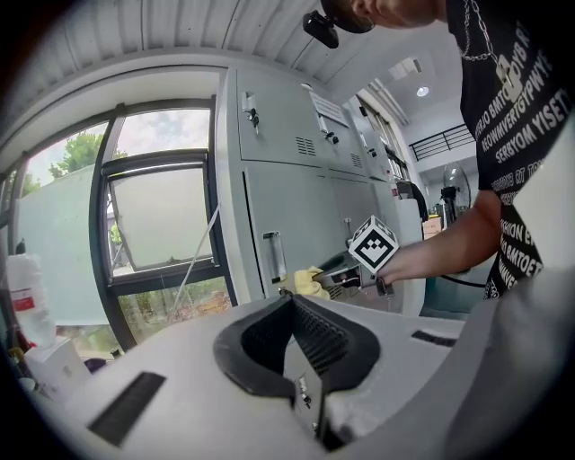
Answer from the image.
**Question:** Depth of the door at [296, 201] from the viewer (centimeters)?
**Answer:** 34.4 cm.

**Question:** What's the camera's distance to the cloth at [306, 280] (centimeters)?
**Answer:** 29.0 cm.

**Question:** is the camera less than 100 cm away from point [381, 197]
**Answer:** Yes.

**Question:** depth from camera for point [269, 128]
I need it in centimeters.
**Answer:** 33.8 cm.

